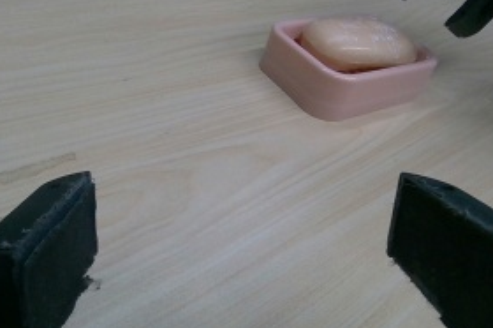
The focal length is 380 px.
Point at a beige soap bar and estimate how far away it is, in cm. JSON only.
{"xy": [356, 43], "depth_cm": 27.1}
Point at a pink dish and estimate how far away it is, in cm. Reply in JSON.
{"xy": [335, 94], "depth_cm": 25.9}
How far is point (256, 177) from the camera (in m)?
0.221
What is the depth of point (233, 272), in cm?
17.6
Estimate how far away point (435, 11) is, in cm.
47.6
